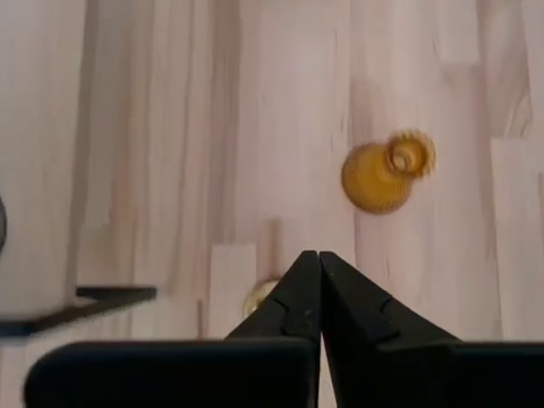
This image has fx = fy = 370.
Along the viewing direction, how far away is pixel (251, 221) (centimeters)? Roughly 34.8 cm
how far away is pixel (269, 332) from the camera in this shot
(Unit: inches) Roughly 2.4 in
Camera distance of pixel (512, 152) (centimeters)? Roughly 35.6 cm
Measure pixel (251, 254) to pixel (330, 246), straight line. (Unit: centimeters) Roughly 7.5 cm
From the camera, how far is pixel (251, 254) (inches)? Roughly 13.6 in
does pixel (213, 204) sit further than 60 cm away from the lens No
